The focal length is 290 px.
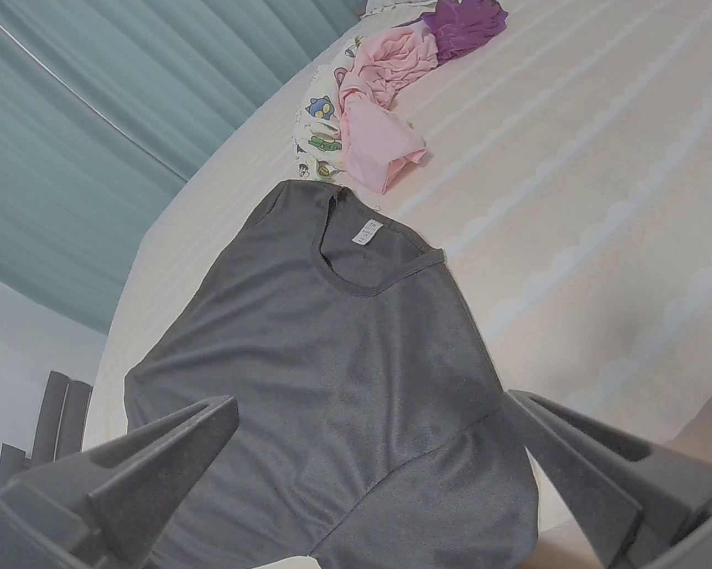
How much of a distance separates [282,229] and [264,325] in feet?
0.45

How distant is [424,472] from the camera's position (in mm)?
160

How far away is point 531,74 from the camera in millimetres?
256

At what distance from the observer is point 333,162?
370mm

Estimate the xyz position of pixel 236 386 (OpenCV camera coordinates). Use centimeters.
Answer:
(-13.5, 11.8, 30.5)

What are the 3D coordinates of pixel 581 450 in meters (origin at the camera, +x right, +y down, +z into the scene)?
(0.053, 0.041, 0.052)

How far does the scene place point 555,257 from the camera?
0.18m

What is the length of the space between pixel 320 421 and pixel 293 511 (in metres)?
0.08

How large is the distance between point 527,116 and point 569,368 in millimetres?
250

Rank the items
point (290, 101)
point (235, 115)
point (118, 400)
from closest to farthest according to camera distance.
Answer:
1. point (118, 400)
2. point (290, 101)
3. point (235, 115)

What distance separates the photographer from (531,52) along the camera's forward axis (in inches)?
10.73

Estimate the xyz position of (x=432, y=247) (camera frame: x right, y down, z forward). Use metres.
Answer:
(0.067, -0.032, 0.245)

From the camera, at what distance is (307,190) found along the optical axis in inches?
15.36

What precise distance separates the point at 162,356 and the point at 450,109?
0.61m

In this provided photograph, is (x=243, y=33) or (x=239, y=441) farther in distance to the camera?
(x=243, y=33)

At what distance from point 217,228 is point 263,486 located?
526 millimetres

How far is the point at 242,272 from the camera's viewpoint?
397 millimetres

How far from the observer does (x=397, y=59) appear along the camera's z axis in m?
0.38

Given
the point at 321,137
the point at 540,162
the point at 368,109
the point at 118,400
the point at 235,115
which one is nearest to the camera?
the point at 540,162

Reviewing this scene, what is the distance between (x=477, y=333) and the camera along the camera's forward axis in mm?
187

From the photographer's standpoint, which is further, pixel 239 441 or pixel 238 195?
pixel 238 195

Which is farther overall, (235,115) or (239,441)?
(235,115)

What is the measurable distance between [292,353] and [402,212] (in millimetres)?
180
